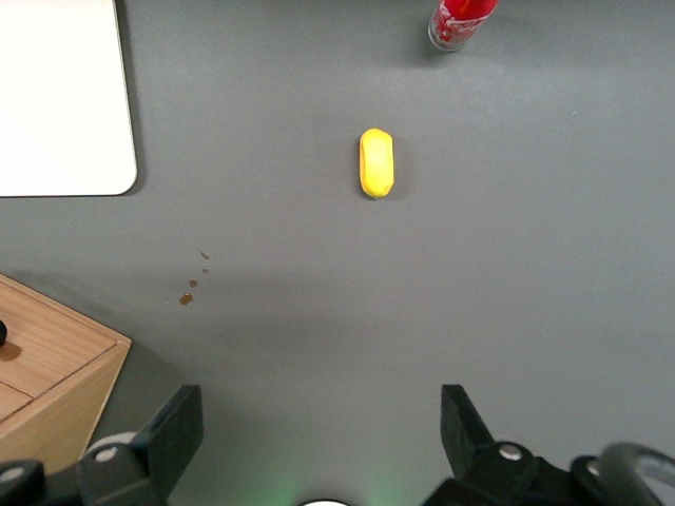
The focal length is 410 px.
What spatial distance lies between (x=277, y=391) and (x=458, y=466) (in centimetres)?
52.8

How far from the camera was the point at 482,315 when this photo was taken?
56.2 centimetres

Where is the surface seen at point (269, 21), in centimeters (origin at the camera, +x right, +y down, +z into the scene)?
(-8.9, -28.3, 49.1)

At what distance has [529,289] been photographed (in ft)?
1.80

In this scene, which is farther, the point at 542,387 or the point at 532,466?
the point at 542,387

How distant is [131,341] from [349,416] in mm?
343

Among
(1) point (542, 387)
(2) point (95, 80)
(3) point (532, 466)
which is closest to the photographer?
(3) point (532, 466)

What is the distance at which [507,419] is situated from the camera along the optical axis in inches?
23.54

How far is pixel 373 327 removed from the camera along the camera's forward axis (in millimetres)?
575

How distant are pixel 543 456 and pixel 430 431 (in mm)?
176

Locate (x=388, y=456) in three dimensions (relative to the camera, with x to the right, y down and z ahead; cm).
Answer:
(7.1, 31.4, 62.3)

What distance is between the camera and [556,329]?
56.2cm

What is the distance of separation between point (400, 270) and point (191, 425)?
44.1 cm

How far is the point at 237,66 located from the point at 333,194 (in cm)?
19.9

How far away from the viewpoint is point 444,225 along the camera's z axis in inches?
21.10

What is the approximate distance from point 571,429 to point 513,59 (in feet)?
1.72

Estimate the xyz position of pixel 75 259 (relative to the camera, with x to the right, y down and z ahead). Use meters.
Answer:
(-0.381, 0.009, 0.576)

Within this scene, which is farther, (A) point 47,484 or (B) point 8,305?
(B) point 8,305

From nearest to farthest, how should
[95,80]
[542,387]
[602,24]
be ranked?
1. [602,24]
2. [95,80]
3. [542,387]

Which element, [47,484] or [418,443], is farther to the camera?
[418,443]

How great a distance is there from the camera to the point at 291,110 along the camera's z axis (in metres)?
0.51

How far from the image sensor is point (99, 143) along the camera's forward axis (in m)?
0.53

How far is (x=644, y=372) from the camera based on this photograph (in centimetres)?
57.0
